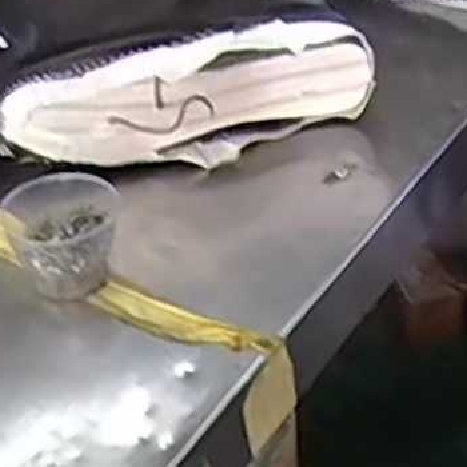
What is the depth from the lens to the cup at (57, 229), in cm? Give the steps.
Opposite edges: (57, 172), (57, 301)
Actual size parallel to the image plane ≈ 7.2 cm
Size in the image = 301 − 172 = 129 px
Focal length ≈ 940 px
Distance from the camera = focal length × actual size / size in the image = 940 × 7.2 / 129 = 52.5 cm
